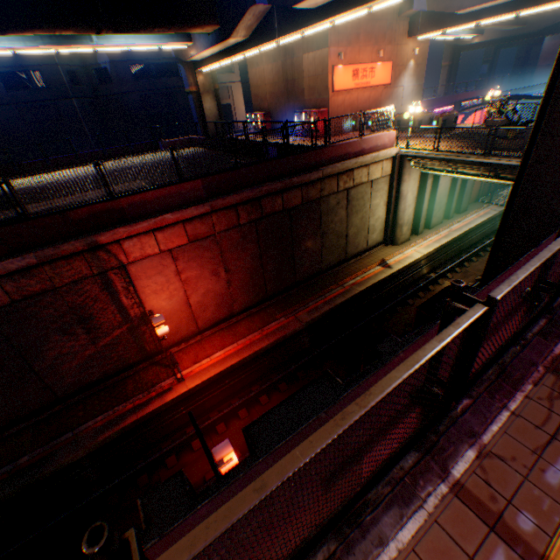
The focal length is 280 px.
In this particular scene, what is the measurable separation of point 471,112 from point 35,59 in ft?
167

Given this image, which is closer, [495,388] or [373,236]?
[495,388]

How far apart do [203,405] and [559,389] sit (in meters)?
11.5

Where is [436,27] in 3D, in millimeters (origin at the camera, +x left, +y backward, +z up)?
(-12167, -21812, 19665)

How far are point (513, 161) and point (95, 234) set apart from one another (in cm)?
1722

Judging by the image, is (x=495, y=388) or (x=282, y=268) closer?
(x=495, y=388)

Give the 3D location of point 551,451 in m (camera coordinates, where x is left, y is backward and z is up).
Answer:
(-2.96, -3.05, -1.87)

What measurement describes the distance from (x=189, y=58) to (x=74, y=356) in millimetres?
26071

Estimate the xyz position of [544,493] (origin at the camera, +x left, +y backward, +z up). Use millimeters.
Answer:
(-2611, -2762, -2101)

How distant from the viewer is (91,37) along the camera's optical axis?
19.6 m

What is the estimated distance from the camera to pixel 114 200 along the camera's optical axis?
979cm

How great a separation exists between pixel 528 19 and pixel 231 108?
4223 cm

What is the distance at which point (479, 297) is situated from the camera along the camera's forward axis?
3746 mm

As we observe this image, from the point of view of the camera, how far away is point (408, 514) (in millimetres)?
2725

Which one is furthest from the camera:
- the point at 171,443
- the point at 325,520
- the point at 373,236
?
the point at 373,236

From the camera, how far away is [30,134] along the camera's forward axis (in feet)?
101

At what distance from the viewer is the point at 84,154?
25.8 meters

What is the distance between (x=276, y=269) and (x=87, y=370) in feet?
31.2

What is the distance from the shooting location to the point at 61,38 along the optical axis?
61.7ft

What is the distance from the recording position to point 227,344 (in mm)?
13398

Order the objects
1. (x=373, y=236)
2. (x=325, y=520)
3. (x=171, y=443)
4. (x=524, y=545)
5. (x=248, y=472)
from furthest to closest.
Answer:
1. (x=373, y=236)
2. (x=171, y=443)
3. (x=524, y=545)
4. (x=248, y=472)
5. (x=325, y=520)

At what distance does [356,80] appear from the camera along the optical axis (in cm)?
2247

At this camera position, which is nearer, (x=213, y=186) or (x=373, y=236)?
(x=213, y=186)
